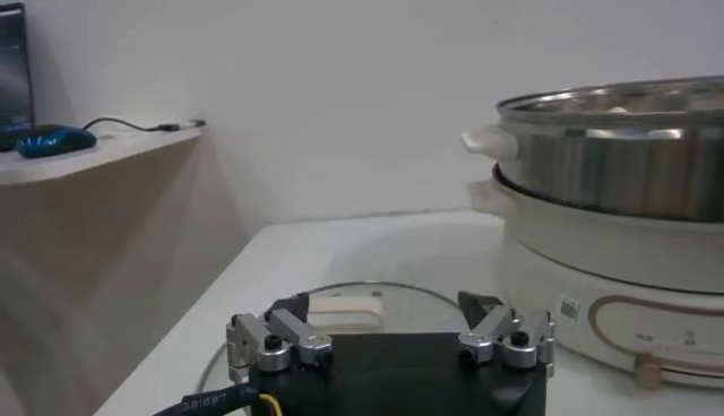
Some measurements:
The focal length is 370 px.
From the viewpoint of this photo, point 101,111 is 726 mm away.
From where the picture was taken, point 503,138 is about 343 mm away.
The real-world distance between point 94,87 and point 218,202 is approximately 319 mm.
